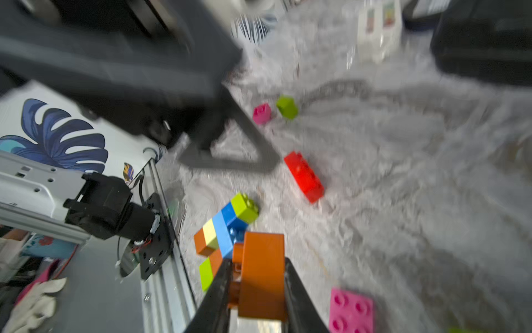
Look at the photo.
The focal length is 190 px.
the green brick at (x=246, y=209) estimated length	44 mm
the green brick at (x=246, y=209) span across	30 mm
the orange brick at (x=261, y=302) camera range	80 mm
